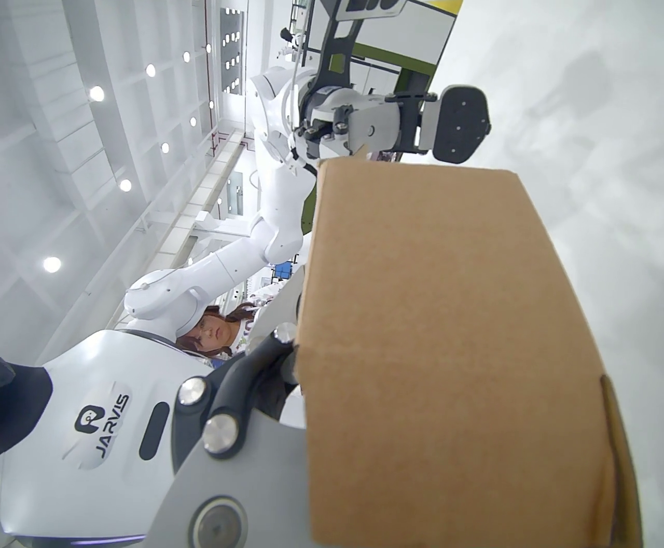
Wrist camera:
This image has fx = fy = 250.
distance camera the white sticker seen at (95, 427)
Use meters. The camera is 0.275 m from the white sticker seen at (95, 427).
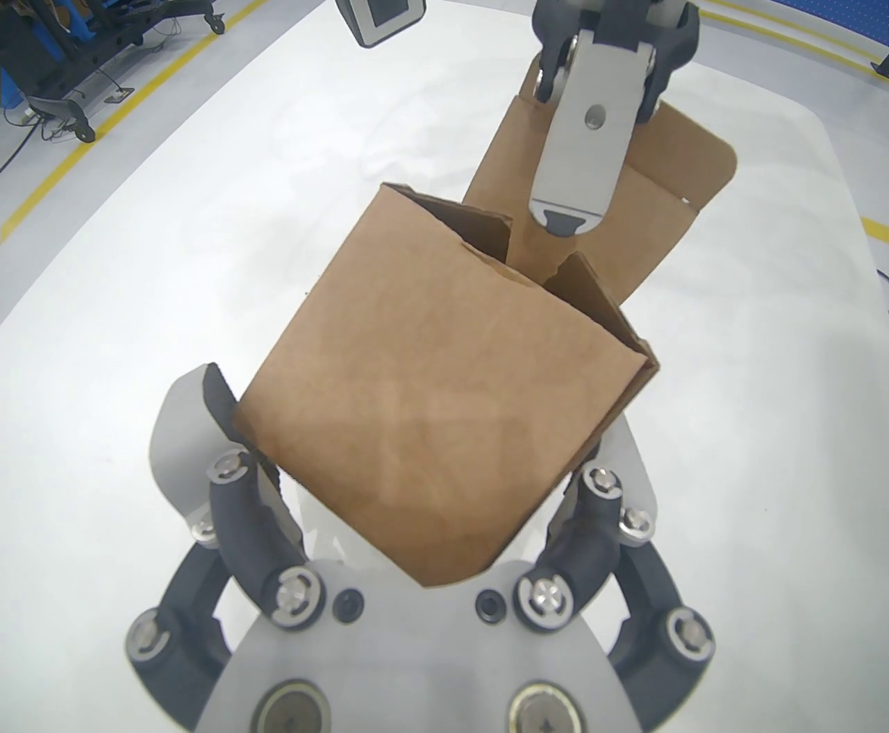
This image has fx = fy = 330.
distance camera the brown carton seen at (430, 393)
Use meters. The camera is 0.084 m from the brown carton seen at (430, 393).
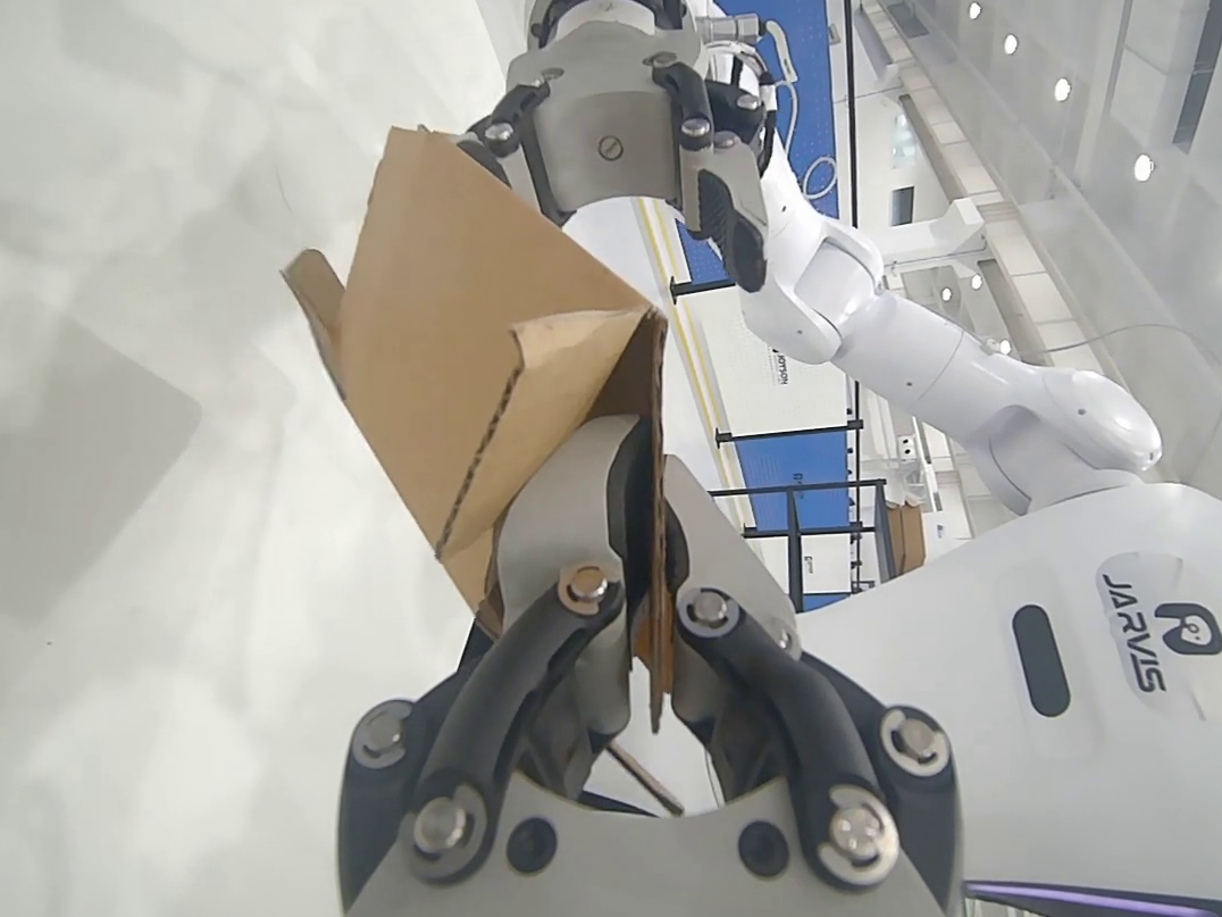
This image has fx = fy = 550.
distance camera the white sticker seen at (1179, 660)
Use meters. The camera is 0.276 m from the white sticker seen at (1179, 660).
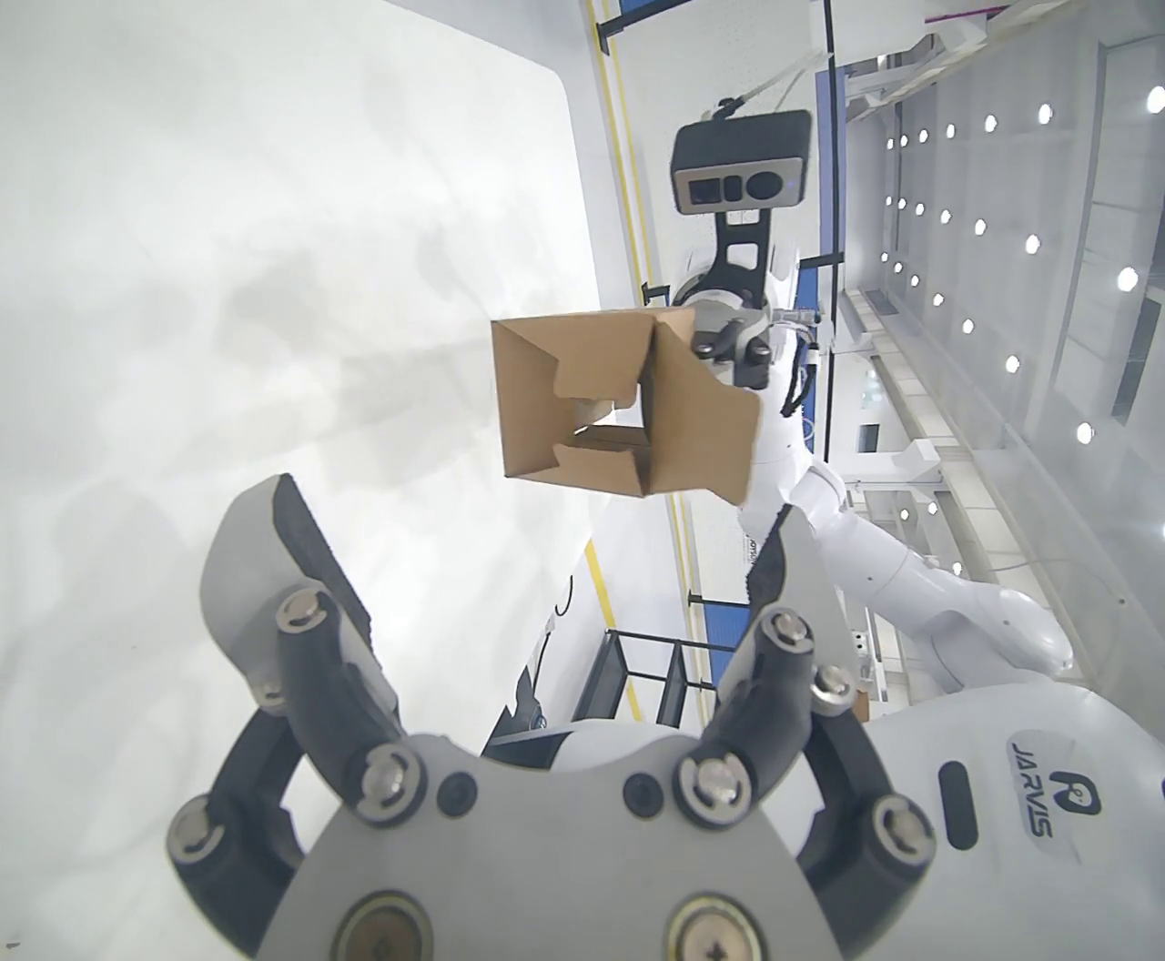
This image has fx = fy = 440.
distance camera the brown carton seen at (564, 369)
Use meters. The camera is 0.193 m from the brown carton seen at (564, 369).
